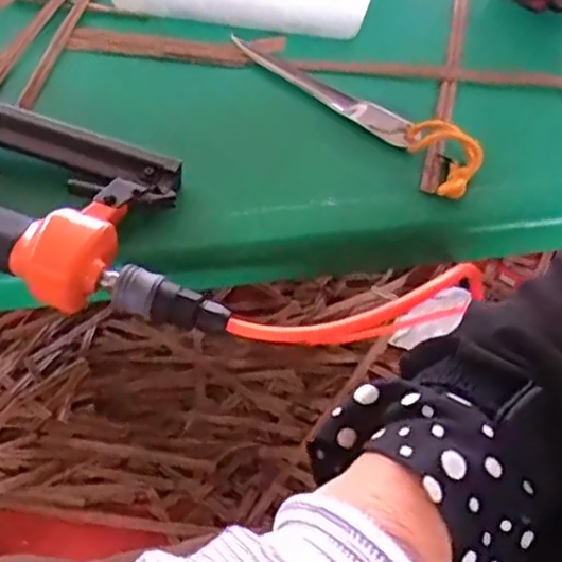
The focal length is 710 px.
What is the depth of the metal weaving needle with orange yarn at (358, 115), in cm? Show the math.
Edges: (235, 36), (453, 199)
Physical size ≈ 21.2 cm
Size in pixels = √((453 − 235)² + (199 − 36)²) = 272 px
Depth = focal length × physical size ÷ size in pixels = 710 × 21.2 ÷ 272 = 55.3 cm
